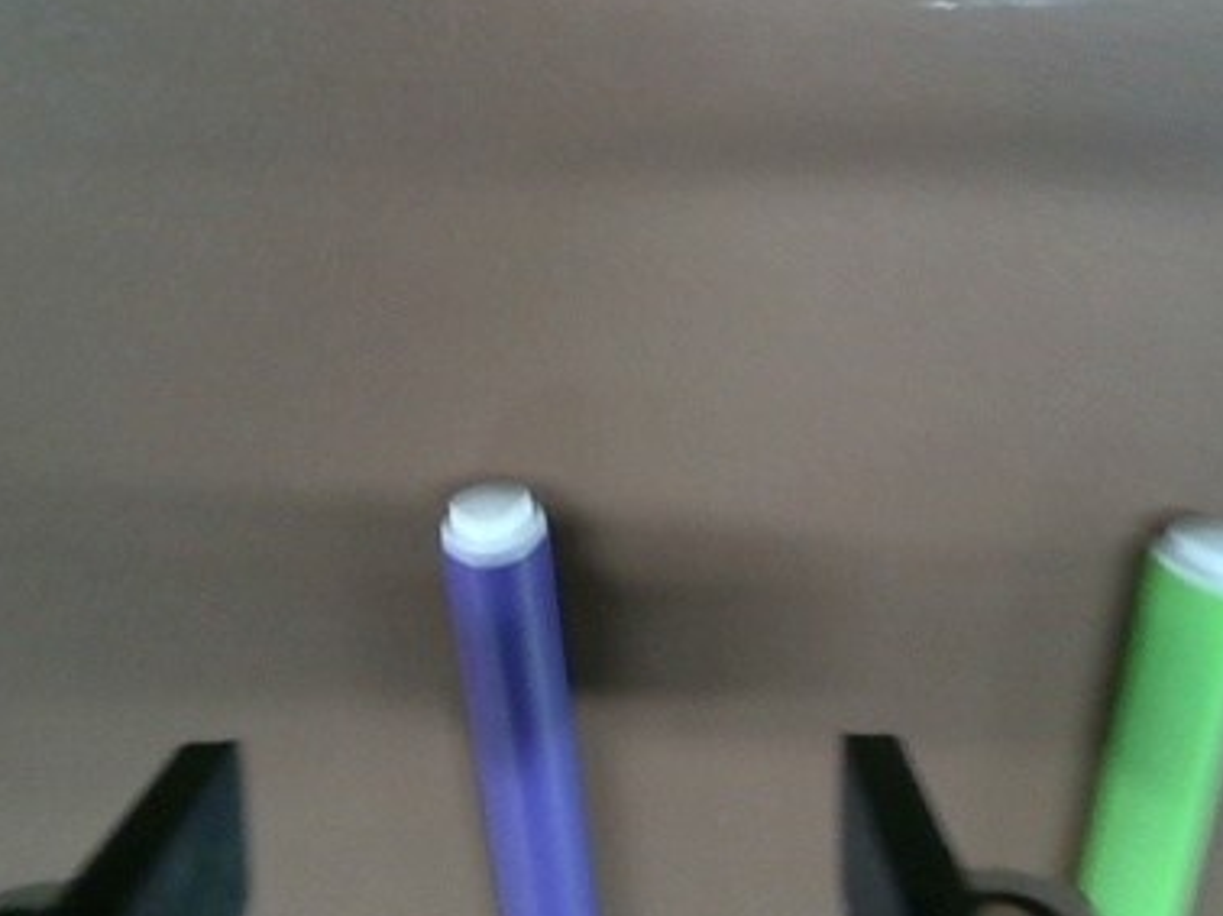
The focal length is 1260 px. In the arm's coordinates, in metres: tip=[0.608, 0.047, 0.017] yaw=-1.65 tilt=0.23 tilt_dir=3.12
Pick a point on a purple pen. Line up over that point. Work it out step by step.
Purple pen: pixel (532, 762)
Spot straight below the gripper: (552, 692)
Error right in the picture ≈ -0.004 m
Error up in the picture ≈ -0.012 m
Picture right, in the arm's axes = (cos(yaw), sin(yaw)) = (cos(-1.65), sin(-1.65)) = (-0.079, -0.997)
Picture up, in the arm's axes = (-sin(yaw), cos(yaw)) = (0.997, -0.079)
Move = error right × picture right + error up × picture up = -0.004 × (-0.079, -0.997) + (-0.012) × (0.997, -0.079) = (-0.012, 0.005) m
Target = tip + move = (0.608, 0.047) + (-0.012, 0.005) = (0.596, 0.052) m
Length of the move = √((-0.012)² + 0.005²) = 0.013 m
Lined up to begin with (within 0.02 m)? 0.013 < 0.02, so yes
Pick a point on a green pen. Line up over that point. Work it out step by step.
Green pen: pixel (1176, 749)
Spot straight below the gripper: (552, 692)
Error right in the picture ≈ 0.095 m
Error up in the picture ≈ -0.016 m
Picture right, in the arm's axes = (cos(yaw), sin(yaw)) = (cos(-1.65), sin(-1.65)) = (-0.079, -0.997)
Picture up, in the arm's axes = (-sin(yaw), cos(yaw)) = (0.997, -0.079)
Move = error right × picture right + error up × picture up = 0.095 × (-0.079, -0.997) + (-0.016) × (0.997, -0.079) = (-0.023, -0.093) m
Target = tip + move = (0.608, 0.047) + (-0.023, -0.093) = (0.585, -0.046) m
Length of the move = √((-0.023)² + (-0.093)²) = 0.096 m
Lined up to begin with (within 0.02 m)? 0.096 ≥ 0.02, so no
